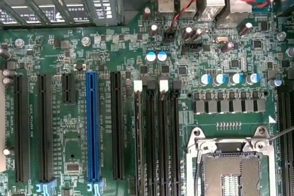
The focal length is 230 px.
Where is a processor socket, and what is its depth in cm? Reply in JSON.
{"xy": [232, 186], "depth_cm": 19.5}
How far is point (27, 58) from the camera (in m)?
0.200
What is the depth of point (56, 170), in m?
0.198
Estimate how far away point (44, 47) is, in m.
0.201
